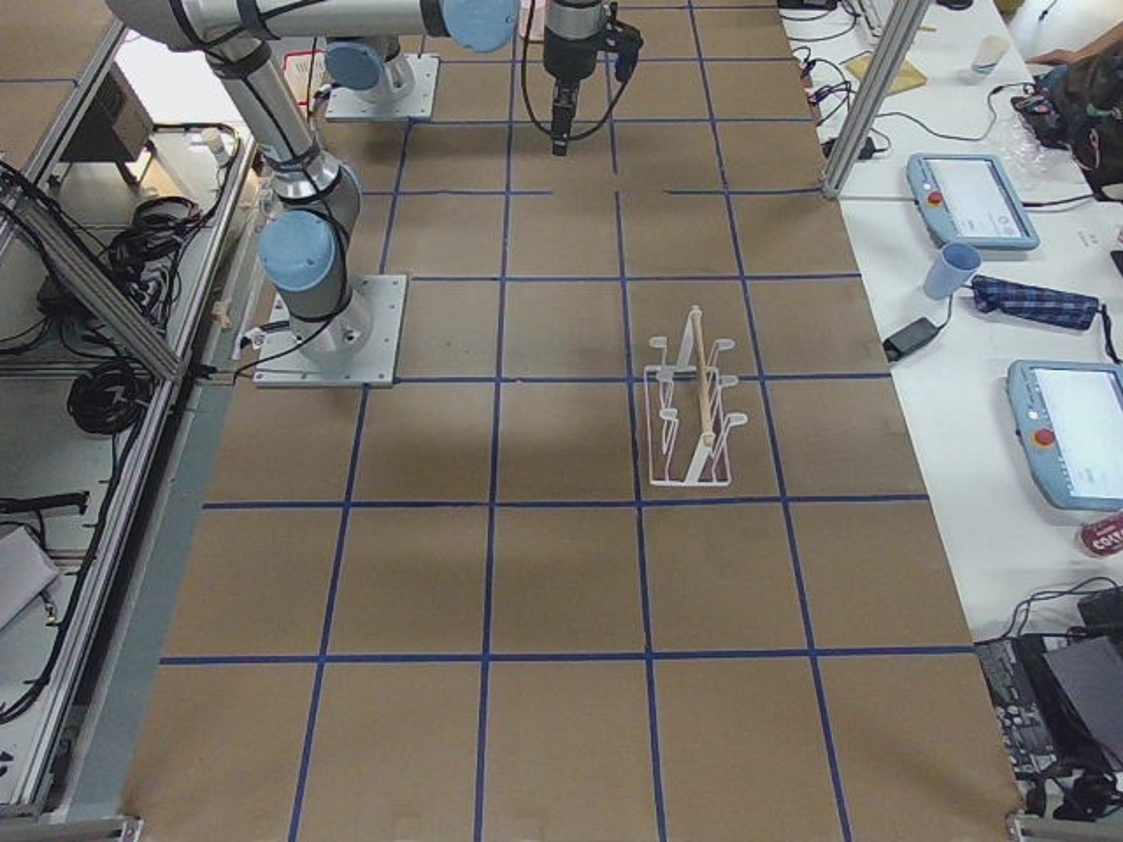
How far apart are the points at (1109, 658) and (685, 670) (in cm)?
56.6
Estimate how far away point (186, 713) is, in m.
0.909
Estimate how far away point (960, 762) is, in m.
0.870
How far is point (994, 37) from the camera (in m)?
1.704
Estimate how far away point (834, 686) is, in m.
0.919
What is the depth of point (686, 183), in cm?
143.7
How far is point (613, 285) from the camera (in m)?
1.290
